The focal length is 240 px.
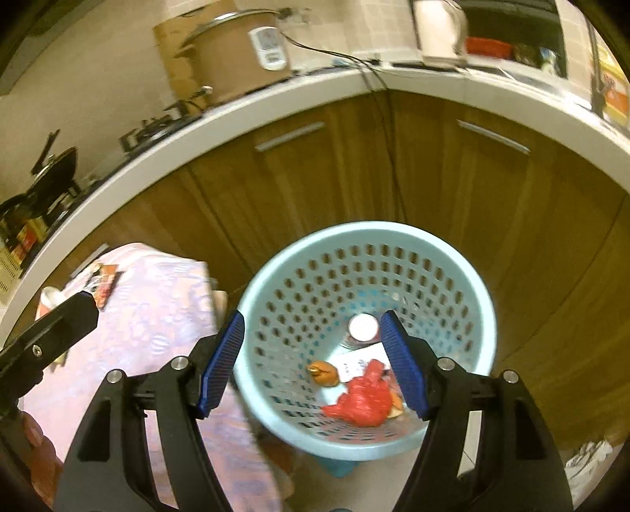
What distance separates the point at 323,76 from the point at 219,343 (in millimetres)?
517

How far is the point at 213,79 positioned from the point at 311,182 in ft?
1.189

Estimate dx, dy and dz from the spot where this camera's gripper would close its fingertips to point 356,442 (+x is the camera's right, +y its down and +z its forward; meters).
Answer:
(0.035, 0.119, 0.028)

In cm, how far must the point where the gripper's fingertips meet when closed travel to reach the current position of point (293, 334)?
23.2

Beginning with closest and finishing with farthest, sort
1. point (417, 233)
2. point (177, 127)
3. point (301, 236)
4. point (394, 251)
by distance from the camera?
1. point (417, 233)
2. point (394, 251)
3. point (177, 127)
4. point (301, 236)

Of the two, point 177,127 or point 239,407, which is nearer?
point 239,407

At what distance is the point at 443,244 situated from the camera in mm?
254

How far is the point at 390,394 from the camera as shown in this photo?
1.078ft

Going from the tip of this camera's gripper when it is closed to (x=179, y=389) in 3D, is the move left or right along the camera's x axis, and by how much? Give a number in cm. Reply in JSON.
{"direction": "left", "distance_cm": 4.3}

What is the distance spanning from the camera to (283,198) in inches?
20.07

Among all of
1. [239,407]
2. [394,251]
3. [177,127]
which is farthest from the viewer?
[177,127]

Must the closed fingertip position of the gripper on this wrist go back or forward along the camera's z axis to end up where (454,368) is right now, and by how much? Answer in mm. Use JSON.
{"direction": "back", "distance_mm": 62}

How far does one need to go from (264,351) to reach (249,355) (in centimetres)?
3.7

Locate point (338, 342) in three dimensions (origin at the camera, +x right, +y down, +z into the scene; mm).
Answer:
(46, 165, 444)

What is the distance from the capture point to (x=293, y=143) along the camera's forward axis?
0.442 metres

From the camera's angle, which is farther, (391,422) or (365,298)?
(365,298)

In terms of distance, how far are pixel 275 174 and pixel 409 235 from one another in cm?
30.3

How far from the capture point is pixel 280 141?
0.420m

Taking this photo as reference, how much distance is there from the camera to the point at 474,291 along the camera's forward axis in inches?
8.14

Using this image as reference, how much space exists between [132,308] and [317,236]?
26.1cm

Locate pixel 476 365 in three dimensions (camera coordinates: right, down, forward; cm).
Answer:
(13.9, 9.3, 15.8)

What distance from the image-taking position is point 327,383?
380 mm

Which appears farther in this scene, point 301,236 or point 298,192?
point 301,236

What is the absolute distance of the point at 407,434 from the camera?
5.64 inches

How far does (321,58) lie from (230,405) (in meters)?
1.014

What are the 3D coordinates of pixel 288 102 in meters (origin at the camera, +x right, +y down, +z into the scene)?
(-0.047, -0.277, 0.373)

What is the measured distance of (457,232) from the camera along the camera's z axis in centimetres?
49.1
